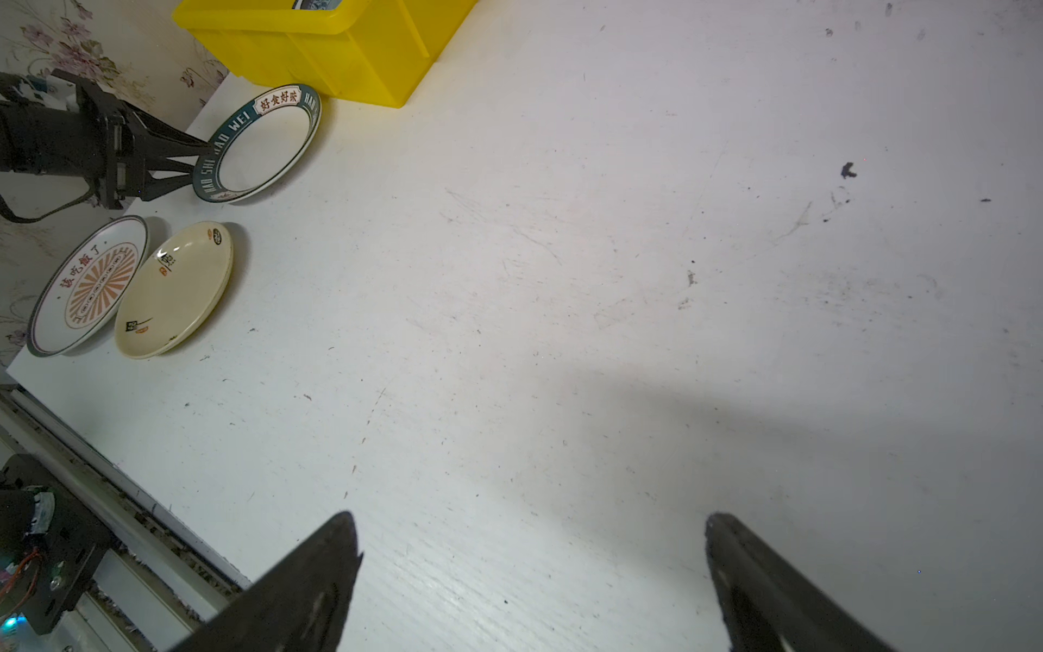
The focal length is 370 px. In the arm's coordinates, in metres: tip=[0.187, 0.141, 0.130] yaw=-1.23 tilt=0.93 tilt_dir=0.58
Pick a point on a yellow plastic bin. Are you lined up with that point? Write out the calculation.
Yellow plastic bin: at (360, 50)
Where the gripper would land if lowered vertically: (593, 513)
Gap right in the image ≈ -0.182 m
Gap up in the image ≈ 0.371 m
Image right, in the arm's axes = (cos(yaw), sin(yaw)) = (cos(-1.23), sin(-1.23)) = (0.334, -0.942)
Image up, in the arm's axes = (-sin(yaw), cos(yaw)) = (0.942, 0.334)
Move = gap right × image right + gap up × image up = -0.182 × (0.334, -0.942) + 0.371 × (0.942, 0.334) = (0.289, 0.295) m
New position = tip + move = (0.187, 0.141) + (0.289, 0.295) = (0.476, 0.436) m
Length of the move = √(0.289² + 0.295²) = 0.413 m
Lined up (within 0.02 m)? 0.413 ≥ 0.02, so no
